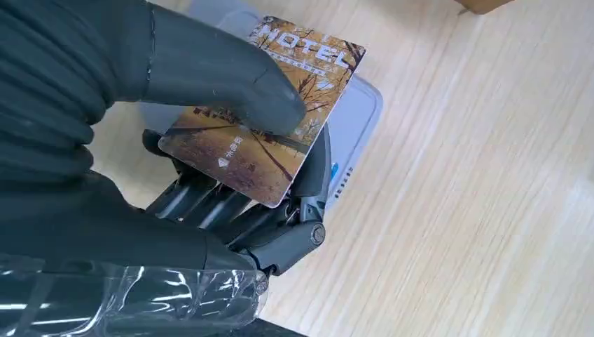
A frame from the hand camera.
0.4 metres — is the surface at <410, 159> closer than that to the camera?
yes

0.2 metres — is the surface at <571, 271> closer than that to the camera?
no

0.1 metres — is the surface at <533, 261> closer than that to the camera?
no

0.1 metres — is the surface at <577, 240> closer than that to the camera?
no

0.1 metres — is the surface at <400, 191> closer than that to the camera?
no

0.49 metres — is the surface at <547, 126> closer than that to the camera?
yes

